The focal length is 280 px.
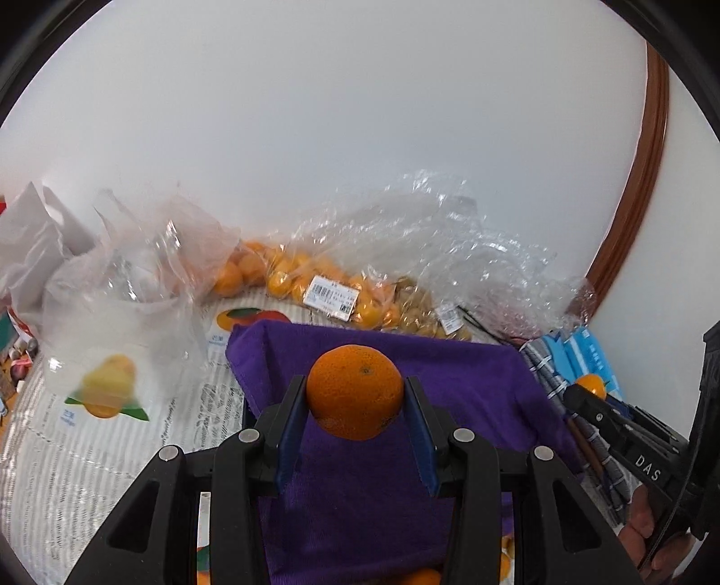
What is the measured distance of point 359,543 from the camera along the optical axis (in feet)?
0.455

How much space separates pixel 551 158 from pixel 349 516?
0.584 metres

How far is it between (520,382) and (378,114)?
1.286 ft

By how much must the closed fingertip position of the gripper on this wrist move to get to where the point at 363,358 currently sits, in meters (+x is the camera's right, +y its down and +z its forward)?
(0.003, -0.016, -0.018)

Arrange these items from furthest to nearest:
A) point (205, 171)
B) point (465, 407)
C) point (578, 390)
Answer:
point (205, 171) > point (465, 407) > point (578, 390)

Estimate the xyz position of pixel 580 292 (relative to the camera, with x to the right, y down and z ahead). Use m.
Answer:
(0.524, -0.046, 0.486)

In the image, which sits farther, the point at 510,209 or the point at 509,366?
the point at 510,209

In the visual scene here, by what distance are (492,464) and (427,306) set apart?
0.978 feet

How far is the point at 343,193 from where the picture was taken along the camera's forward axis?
0.348 m

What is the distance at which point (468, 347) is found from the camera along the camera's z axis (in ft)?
1.018

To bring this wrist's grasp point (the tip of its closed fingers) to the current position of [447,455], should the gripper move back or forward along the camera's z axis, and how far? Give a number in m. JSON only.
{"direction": "back", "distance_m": 0.060}

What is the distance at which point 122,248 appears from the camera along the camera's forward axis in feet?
0.466

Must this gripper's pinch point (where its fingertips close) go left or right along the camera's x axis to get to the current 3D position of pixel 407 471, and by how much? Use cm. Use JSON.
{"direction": "right", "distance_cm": 4.2}

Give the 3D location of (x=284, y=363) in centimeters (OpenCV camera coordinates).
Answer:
(-6.2, 4.4, 23.4)

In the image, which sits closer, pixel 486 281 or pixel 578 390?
pixel 578 390

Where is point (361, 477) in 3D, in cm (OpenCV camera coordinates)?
(0.4, 12.3, 18.1)

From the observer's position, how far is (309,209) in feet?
1.143

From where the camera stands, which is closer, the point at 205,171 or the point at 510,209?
the point at 205,171

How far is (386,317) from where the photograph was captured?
0.332 metres

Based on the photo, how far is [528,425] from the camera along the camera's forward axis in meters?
0.264

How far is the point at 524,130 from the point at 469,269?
0.875 ft

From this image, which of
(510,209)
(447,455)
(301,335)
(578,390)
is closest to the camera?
(447,455)

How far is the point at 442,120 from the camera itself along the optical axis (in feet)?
1.004

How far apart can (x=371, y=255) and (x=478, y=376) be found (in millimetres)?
207

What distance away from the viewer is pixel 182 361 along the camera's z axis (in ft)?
0.696

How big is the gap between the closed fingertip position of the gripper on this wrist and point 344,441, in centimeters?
9.8

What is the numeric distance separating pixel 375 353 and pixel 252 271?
25.3 centimetres
